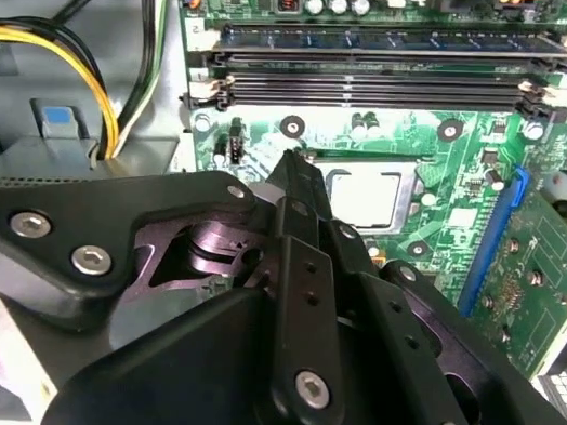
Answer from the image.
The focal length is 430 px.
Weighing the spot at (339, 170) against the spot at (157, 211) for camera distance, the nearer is the spot at (157, 211).
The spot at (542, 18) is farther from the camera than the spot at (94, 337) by 107 millimetres.
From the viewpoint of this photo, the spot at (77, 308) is 66 millimetres away.
